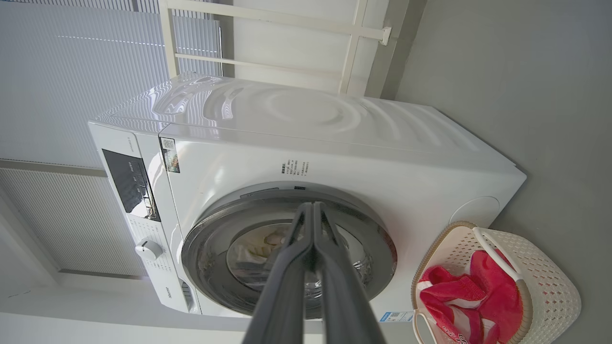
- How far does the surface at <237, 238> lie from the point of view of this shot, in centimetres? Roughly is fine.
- 52 centimetres.
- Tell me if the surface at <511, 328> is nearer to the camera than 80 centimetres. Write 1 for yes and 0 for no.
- 1
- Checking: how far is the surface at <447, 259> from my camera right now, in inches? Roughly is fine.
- 21 inches.
